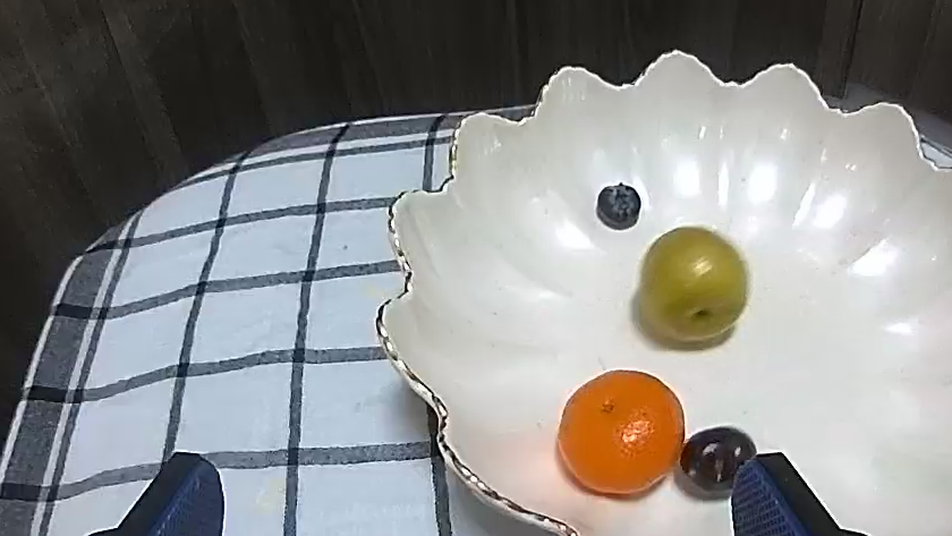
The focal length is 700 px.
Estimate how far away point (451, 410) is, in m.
0.235
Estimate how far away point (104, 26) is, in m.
0.435
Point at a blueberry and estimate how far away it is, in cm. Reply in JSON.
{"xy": [619, 203], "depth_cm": 34.7}
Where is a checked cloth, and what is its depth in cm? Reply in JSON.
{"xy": [260, 362], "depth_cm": 31.7}
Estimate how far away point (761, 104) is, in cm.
34.4
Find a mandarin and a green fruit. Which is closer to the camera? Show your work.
Mandarin: pixel (622, 430), depth ≈ 23.4 cm
Green fruit: pixel (693, 286), depth ≈ 28.1 cm
Comparison: 23.4 < 28.1
Answer: mandarin
